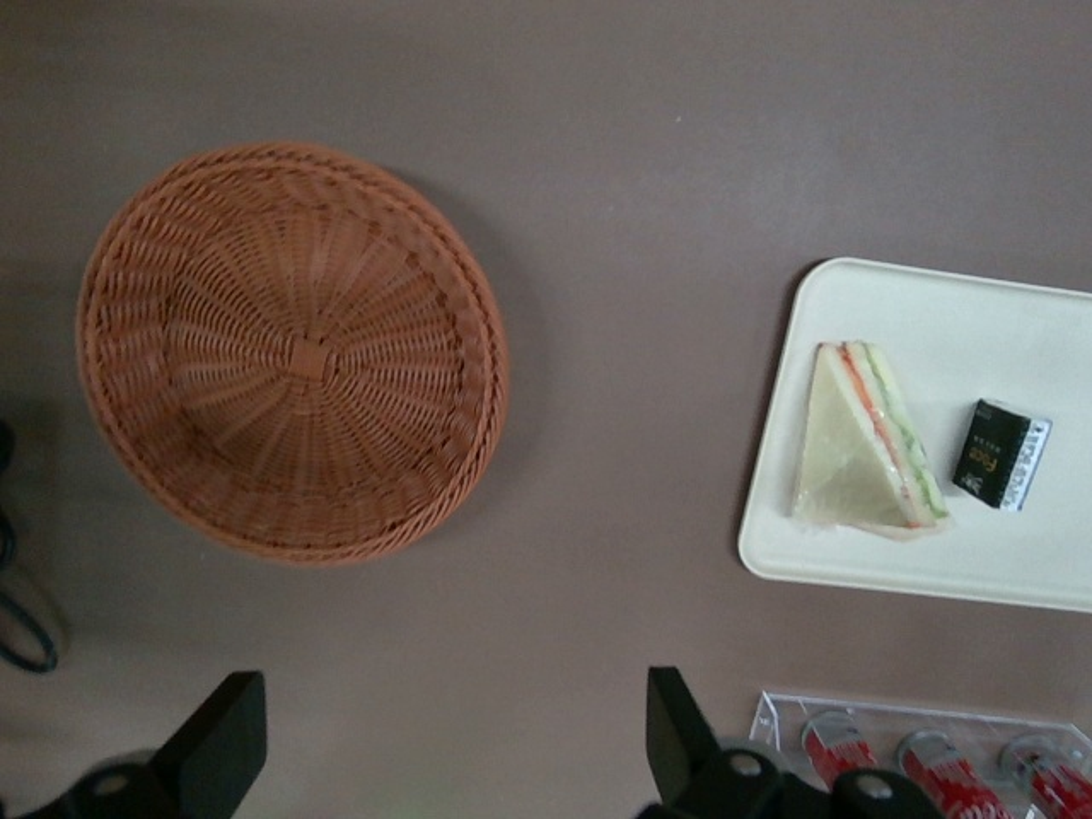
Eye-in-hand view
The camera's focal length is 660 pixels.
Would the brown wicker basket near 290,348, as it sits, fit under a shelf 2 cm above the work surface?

no

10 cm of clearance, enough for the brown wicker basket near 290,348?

no

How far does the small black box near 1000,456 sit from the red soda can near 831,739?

30.1 cm

